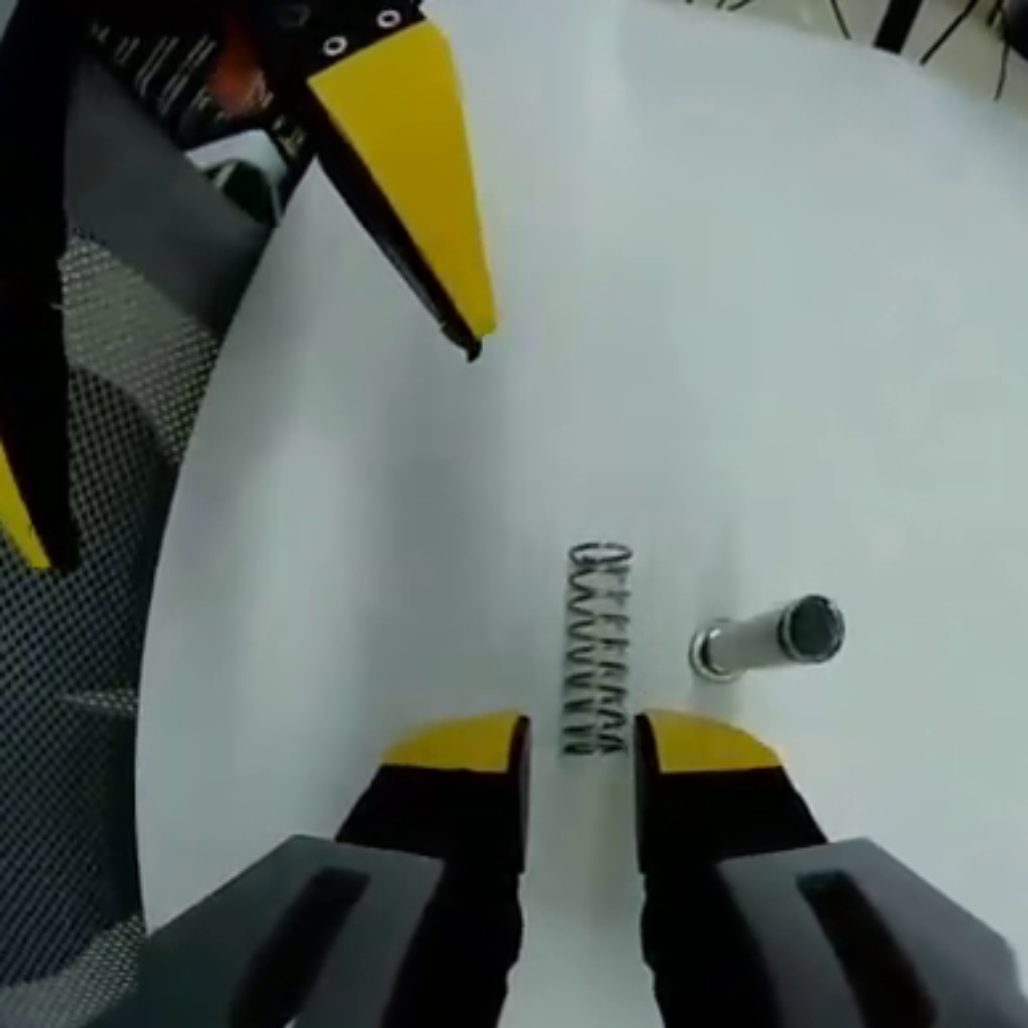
Someone told to hand over the left one of the small steel spring at (600, 634) and the short metal pin at (769, 634), as seen in this photo, gives the small steel spring at (600, 634). Was that wrong? -> no
Tap the short metal pin at (769, 634) on its left side, camera view. Does the short metal pin at (769, 634) end up closer or farther, relative to the small steel spring at (600, 634)? -> farther
Suppose a laser rangefinder on the camera measures both. Which reflection returns sooner, the short metal pin at (769, 634) or the small steel spring at (600, 634)? -> the short metal pin
If the only one of the small steel spring at (600, 634) and the short metal pin at (769, 634) left unmoved is the one nearest the lens, is the short metal pin at (769, 634) left unmoved? -> yes
